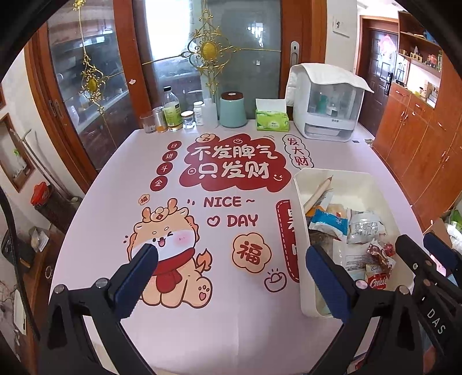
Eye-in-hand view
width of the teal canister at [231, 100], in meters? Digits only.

0.100

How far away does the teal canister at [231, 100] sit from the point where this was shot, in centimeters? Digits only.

60.5

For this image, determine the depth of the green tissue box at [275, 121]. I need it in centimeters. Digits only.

63.3

